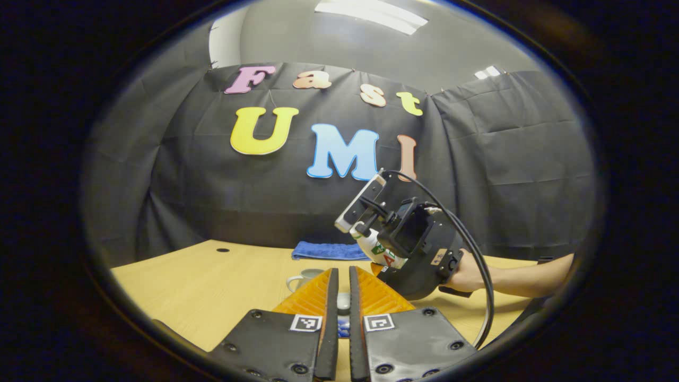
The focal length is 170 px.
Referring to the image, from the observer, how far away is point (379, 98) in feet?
3.233

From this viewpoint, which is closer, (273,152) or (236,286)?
(236,286)

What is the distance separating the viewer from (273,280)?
391 millimetres

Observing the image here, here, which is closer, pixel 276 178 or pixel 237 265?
pixel 237 265

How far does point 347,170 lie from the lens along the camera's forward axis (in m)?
0.844

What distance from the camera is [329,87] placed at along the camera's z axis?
906 millimetres

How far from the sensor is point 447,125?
3.284ft

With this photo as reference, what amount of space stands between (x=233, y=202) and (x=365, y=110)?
0.963 m

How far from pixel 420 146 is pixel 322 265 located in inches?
39.84

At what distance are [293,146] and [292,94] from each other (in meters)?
0.432

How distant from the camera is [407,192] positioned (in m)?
0.936

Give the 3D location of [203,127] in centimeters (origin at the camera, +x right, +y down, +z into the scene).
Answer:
(-78.4, -44.7, 65.9)

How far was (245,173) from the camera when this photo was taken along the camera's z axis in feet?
2.357

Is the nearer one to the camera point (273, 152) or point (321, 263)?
point (321, 263)

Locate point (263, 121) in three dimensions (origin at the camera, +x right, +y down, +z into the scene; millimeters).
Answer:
(-412, -458, 766)

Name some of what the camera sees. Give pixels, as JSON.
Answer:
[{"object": "small lid", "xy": [344, 302]}]

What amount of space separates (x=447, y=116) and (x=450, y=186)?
64.5 cm

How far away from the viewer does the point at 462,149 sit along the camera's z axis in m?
0.890
